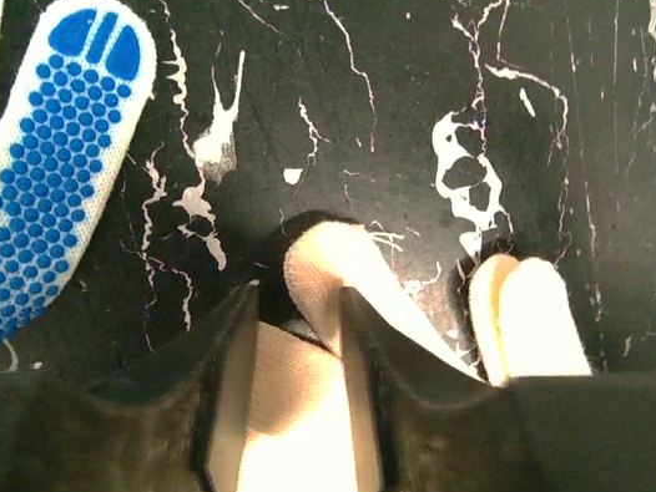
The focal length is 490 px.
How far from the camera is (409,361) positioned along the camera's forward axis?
0.089 meters

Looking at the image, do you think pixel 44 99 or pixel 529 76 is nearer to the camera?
pixel 44 99

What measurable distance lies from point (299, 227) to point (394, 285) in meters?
0.035

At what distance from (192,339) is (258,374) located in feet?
0.181

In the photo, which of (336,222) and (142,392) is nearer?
(142,392)

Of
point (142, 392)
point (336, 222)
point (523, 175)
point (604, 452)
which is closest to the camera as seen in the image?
point (604, 452)

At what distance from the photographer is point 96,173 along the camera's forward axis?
0.418ft

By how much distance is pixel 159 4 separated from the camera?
130mm

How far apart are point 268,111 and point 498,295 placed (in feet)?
0.327

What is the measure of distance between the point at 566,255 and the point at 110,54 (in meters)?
0.174

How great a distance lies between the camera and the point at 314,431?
15.7cm

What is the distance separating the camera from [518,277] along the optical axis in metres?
0.172

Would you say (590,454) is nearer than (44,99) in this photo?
Yes

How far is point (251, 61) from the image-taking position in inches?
5.58

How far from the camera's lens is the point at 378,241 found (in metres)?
0.165

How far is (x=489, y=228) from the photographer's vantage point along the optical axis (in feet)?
0.589

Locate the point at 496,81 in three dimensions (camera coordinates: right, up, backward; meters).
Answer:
(0.059, 0.057, -0.171)

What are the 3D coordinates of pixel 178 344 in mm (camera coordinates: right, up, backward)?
(-29, -19, -95)

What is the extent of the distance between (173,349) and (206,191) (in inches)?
2.45

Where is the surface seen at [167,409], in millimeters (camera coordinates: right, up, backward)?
(-27, -27, -80)

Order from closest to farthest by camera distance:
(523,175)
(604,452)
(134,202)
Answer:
(604,452), (134,202), (523,175)

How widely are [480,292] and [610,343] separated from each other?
3.02 inches

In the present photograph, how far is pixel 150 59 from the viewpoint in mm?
128
